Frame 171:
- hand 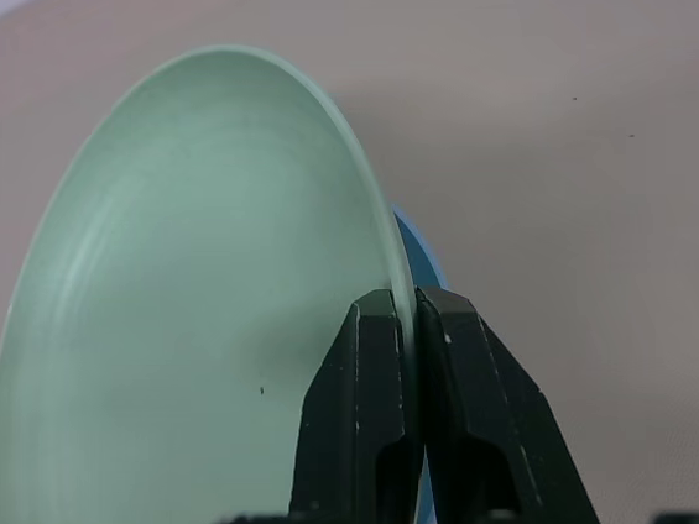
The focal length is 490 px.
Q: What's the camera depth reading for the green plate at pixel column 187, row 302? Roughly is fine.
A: roughly 16 centimetres
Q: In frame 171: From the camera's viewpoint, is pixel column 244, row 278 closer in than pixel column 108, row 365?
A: yes
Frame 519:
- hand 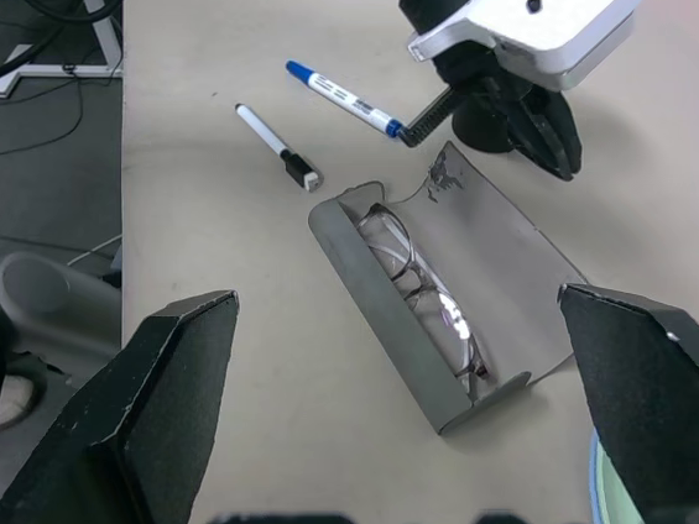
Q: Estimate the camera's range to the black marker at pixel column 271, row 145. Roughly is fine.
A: roughly 36 centimetres
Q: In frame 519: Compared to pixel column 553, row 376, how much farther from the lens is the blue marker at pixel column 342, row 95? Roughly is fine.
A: roughly 11 centimetres
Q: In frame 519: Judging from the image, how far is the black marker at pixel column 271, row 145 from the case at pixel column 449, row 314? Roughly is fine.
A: roughly 18 centimetres
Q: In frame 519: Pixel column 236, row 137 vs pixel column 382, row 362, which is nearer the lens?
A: pixel column 382, row 362
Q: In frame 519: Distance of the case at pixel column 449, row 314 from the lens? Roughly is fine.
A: roughly 28 centimetres
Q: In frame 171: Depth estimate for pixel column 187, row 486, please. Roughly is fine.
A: roughly 14 centimetres
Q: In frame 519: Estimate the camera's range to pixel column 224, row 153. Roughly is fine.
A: roughly 36 centimetres
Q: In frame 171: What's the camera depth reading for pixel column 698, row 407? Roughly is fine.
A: roughly 14 centimetres
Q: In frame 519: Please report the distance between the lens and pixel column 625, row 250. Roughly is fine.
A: roughly 33 centimetres
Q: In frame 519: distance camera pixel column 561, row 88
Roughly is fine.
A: roughly 20 centimetres
